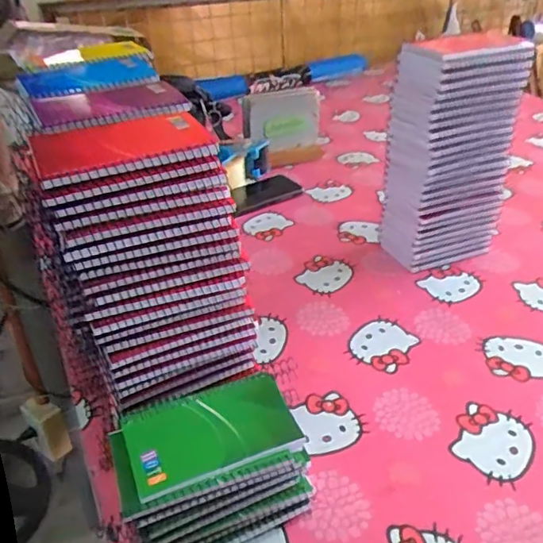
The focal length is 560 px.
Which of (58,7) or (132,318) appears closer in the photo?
(132,318)

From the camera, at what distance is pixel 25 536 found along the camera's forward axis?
1.313 metres

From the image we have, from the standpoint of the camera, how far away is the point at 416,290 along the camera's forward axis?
0.738 meters

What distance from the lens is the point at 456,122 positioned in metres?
0.664

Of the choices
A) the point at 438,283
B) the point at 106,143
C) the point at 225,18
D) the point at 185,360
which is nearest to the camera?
the point at 106,143

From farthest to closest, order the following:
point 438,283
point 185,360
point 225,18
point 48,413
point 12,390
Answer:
point 12,390 → point 225,18 → point 48,413 → point 438,283 → point 185,360

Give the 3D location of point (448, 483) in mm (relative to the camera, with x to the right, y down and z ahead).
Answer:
(157, 188, 497)

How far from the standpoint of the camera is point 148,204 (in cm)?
42.5

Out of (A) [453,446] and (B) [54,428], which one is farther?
(B) [54,428]

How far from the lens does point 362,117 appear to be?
1312 millimetres

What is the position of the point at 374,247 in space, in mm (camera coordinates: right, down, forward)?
(153, -36, 834)

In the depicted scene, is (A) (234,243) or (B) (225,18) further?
(B) (225,18)

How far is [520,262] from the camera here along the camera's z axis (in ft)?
2.573

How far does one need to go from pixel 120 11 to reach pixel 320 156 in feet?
2.040

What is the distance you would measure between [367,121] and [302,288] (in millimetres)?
695

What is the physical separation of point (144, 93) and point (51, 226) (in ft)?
0.614

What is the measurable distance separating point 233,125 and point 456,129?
777 mm

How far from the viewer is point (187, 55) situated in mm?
1507

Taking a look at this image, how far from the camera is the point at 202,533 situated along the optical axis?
434mm

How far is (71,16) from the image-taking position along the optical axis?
133.5cm

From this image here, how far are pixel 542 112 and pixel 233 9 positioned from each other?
792mm

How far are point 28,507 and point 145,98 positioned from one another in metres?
1.216

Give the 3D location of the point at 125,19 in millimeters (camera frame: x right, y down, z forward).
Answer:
(-348, -602, 1338)
